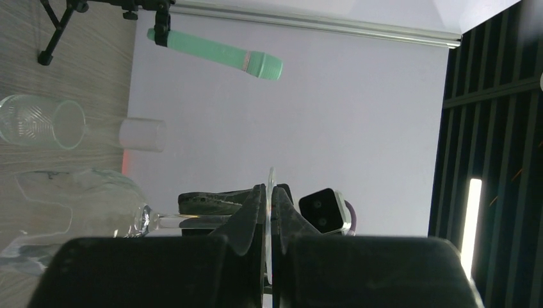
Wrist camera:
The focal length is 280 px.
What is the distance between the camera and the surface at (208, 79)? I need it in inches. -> 32
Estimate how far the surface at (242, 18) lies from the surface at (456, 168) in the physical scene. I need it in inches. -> 90
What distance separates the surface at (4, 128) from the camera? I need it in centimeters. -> 36
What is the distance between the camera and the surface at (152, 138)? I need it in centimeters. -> 45
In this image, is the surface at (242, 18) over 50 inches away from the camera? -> No.
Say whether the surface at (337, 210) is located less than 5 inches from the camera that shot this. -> No.
